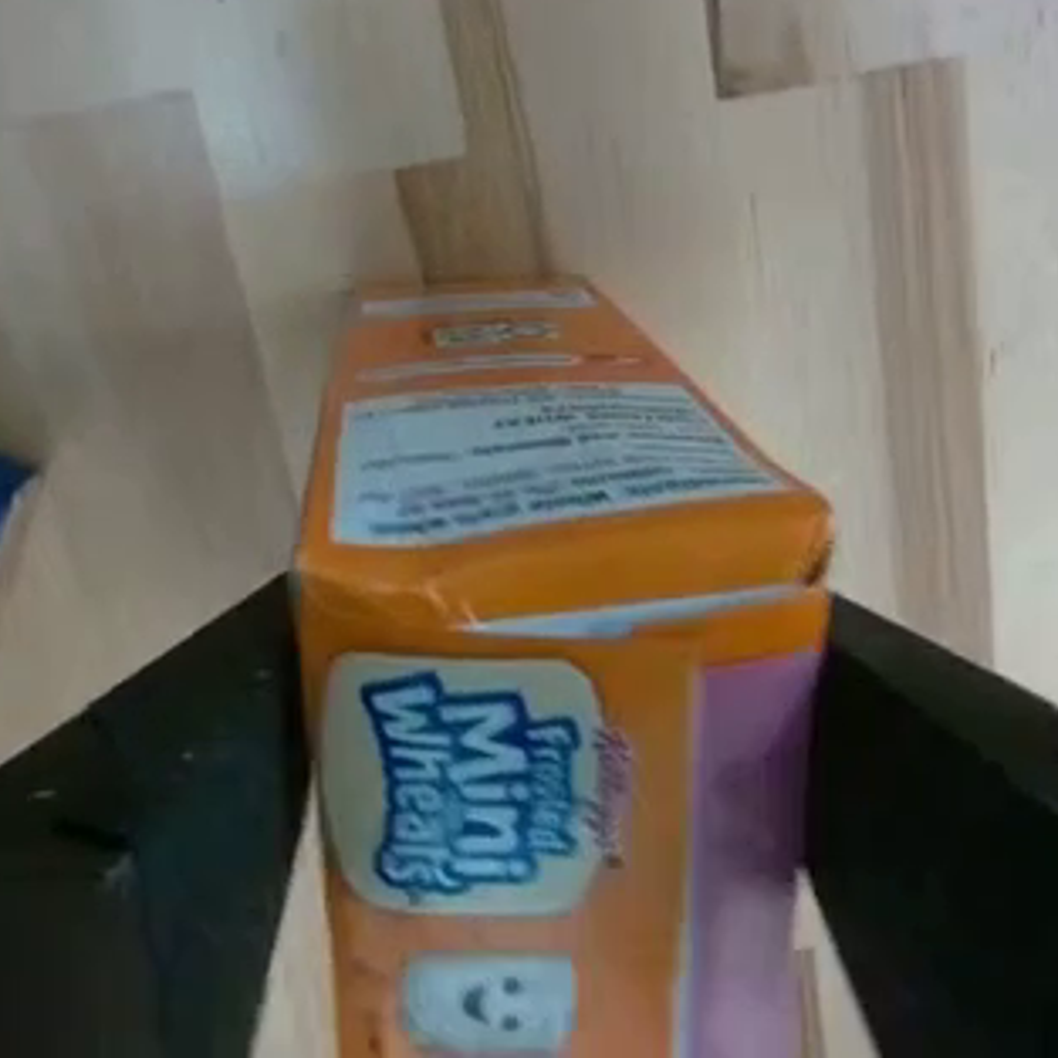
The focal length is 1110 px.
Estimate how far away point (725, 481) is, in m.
0.092
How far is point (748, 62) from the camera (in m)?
0.188
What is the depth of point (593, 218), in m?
0.195
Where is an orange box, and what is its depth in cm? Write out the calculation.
Location: (566, 549)
Opposite edges: (305, 669), (816, 669)
Size in the image = 816 - 305 = 511 px
Actual size: about 4.0 cm
Depth = focal length * actual size / size in the image = 1110 * 4.0 / 511 = 8.7 cm
